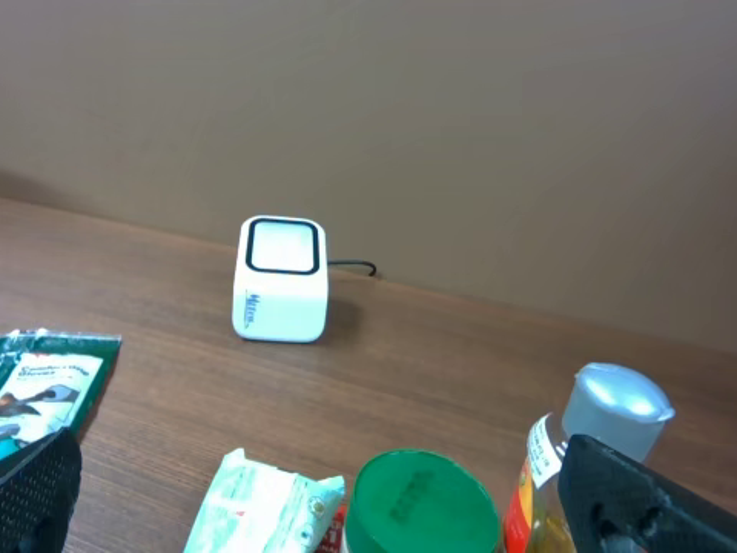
**Find the left/right offset of the package located at 9,386 relative to the tips of the gripper. No need to be exact.**
left by 9 in

**What is the remaining forward travel for the fingers to reach the package located at 9,386? No need to be exact.**
about 9 in

